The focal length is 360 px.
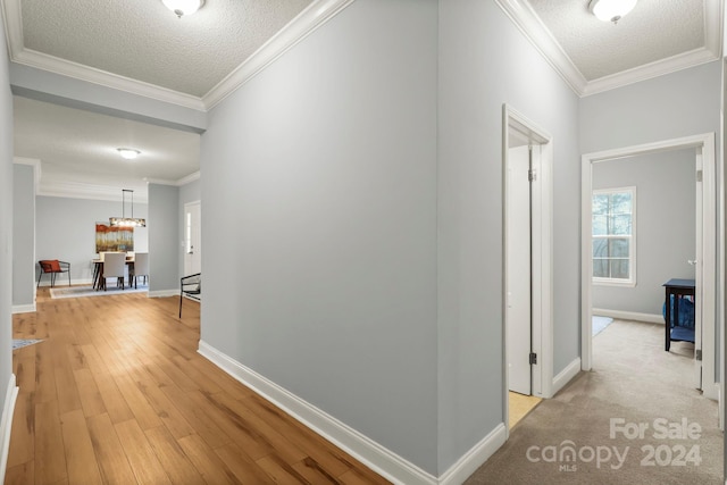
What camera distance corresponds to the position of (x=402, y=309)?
1765mm

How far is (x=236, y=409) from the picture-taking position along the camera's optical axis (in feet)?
8.33

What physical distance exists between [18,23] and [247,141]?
1.51 m

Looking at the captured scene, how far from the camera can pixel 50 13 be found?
2.24m

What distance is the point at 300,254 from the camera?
94.5 inches

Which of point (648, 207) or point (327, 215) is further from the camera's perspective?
point (648, 207)

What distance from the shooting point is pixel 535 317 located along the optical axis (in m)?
2.73

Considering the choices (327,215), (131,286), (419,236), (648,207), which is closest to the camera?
(419,236)

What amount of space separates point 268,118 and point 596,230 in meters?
5.53

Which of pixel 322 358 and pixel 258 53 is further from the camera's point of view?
pixel 258 53

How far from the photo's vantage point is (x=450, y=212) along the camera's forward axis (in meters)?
1.70

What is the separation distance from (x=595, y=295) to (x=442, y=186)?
5392mm

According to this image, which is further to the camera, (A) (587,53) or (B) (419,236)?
(A) (587,53)

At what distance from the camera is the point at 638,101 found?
9.78 ft

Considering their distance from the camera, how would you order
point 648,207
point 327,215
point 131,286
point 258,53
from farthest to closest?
point 131,286 → point 648,207 → point 258,53 → point 327,215

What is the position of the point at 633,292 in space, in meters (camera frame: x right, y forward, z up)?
(4.03, 5.41, -0.75)

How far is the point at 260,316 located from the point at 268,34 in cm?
203

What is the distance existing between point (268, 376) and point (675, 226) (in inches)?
223

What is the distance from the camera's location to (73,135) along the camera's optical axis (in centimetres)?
480

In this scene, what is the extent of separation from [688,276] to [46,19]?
7.26 m

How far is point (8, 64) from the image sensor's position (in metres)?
2.53

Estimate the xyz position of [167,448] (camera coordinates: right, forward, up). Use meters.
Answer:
(-1.12, 2.07, -1.17)

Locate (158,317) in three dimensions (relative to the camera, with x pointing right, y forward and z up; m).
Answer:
(-3.20, 5.65, -1.17)
